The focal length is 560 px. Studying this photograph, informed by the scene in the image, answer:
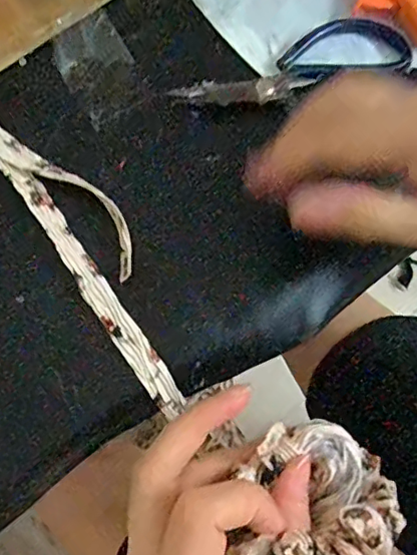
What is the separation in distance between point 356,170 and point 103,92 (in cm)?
18.6

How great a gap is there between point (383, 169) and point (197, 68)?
6.72 inches

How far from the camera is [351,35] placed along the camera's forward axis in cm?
37.5

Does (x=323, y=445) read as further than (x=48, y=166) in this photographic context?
No

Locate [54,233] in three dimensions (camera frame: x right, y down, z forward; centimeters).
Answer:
(-8.9, -2.5, 32.4)

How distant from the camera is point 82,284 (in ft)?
1.035

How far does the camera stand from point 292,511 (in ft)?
0.753

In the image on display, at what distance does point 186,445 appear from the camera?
22.5cm

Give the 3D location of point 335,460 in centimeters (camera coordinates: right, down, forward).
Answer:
(5.5, 7.9, 23.7)

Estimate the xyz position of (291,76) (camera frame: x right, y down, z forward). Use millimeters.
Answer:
(53, -129, 363)

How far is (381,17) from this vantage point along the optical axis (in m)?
0.376

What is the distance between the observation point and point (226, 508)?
0.669 feet

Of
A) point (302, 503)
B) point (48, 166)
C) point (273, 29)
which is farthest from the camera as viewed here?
point (273, 29)

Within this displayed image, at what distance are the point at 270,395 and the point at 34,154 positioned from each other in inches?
17.30

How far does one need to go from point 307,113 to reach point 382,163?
0.053 m

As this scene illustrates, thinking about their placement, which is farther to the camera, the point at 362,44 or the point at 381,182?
the point at 362,44

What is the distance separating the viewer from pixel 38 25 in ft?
1.192

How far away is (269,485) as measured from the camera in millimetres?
235

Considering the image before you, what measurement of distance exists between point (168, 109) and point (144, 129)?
0.020 meters

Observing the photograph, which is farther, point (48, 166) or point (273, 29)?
point (273, 29)

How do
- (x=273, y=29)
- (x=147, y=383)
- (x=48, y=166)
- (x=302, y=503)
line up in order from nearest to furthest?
1. (x=302, y=503)
2. (x=147, y=383)
3. (x=48, y=166)
4. (x=273, y=29)

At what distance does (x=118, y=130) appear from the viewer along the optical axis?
35.3 cm

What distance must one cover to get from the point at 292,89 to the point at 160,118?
0.282 ft
